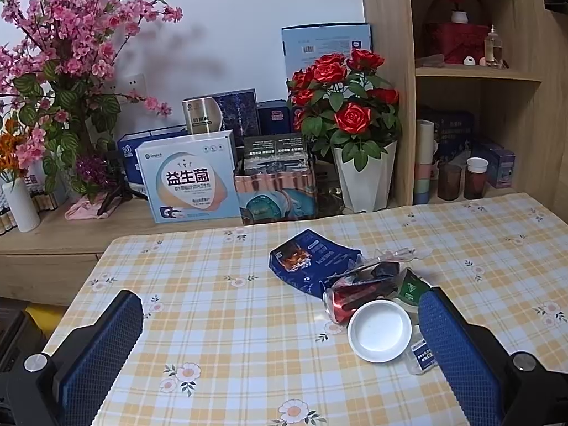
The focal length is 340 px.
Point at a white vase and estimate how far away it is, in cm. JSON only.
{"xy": [367, 188], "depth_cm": 85.2}
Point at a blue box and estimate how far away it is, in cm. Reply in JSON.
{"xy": [185, 171], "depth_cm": 90.6}
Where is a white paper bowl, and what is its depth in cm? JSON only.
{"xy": [379, 331], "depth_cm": 43.8}
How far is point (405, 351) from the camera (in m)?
0.417
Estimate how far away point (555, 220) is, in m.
0.672
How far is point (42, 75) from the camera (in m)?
0.880
